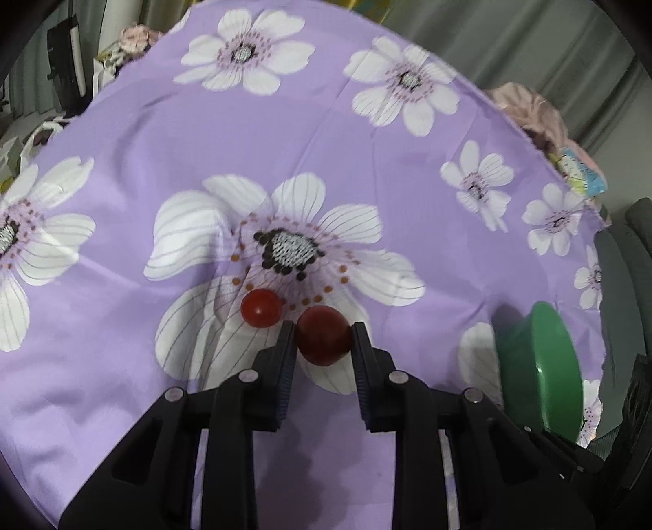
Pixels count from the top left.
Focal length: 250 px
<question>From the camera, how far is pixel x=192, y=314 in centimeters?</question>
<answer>about 12.9cm</answer>
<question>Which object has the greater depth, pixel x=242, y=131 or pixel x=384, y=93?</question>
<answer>pixel x=384, y=93</answer>
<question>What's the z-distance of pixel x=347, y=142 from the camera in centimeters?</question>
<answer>about 34.6cm</answer>
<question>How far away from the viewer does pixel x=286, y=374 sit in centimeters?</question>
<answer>about 8.8cm</answer>
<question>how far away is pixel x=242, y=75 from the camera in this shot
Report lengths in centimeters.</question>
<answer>about 33.5cm</answer>
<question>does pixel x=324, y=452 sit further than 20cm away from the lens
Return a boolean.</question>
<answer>false</answer>
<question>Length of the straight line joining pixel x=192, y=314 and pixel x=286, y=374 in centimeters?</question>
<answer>about 7.6cm</answer>
